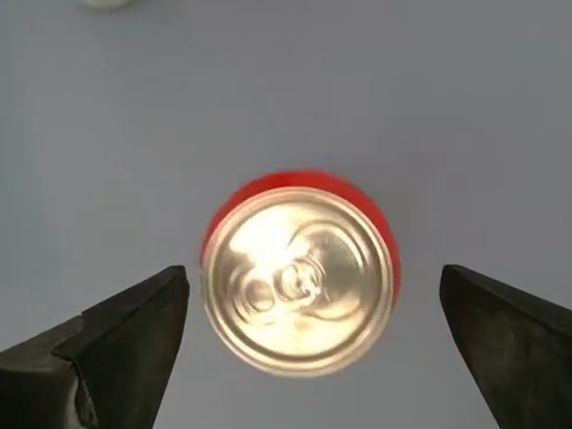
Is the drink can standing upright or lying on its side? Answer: The can is standing upright, with its top facing the camera.
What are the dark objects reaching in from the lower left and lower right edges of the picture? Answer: They are the fingers of the gripper.
distance from the red can @ 299,273 to the surface at 93,232 (cm)? A rough figure will do. Answer: Roughly 19 cm.
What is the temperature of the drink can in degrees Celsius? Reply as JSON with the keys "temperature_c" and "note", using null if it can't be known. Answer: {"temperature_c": null, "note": "The can's temperature can't be told from a photo."}
Can you estimate how far the surface at 269,341 is from the surface at 186,234 (cm)? A rough figure will do. Answer: About 15 cm.
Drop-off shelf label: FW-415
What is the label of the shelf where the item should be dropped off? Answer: The drop-off shelf label is FW-415.
